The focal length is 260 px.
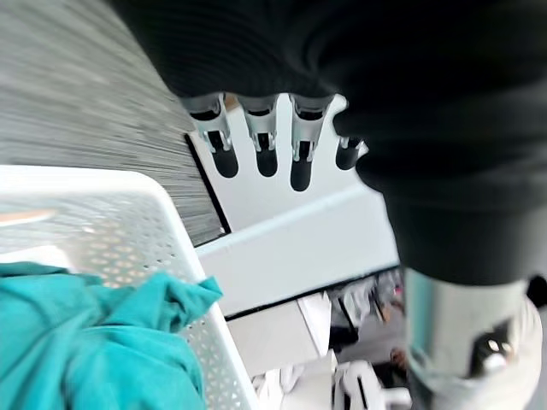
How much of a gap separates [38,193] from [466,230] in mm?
238

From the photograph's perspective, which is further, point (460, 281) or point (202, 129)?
point (202, 129)

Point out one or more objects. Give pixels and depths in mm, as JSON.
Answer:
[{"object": "teal cloth", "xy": [77, 334], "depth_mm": 151}, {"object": "basket wall", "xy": [128, 224], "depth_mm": 267}]

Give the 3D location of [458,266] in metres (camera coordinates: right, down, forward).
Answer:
(0.059, 0.018, 0.086)

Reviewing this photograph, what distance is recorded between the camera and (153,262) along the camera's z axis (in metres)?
0.27

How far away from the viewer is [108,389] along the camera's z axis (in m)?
0.14

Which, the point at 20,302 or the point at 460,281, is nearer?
the point at 460,281

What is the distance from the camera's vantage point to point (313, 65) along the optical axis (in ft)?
0.21

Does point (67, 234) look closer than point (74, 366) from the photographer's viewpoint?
No

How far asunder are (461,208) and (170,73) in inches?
3.74

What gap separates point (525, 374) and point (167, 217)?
0.29 meters

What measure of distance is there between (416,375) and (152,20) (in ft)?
0.59

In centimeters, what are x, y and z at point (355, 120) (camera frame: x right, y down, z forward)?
(2.0, -2.4, 6.8)

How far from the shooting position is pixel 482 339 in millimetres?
105

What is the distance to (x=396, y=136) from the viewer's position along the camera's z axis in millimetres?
64

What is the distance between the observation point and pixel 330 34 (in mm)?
54

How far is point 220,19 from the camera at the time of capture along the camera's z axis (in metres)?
0.06

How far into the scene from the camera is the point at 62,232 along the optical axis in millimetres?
239
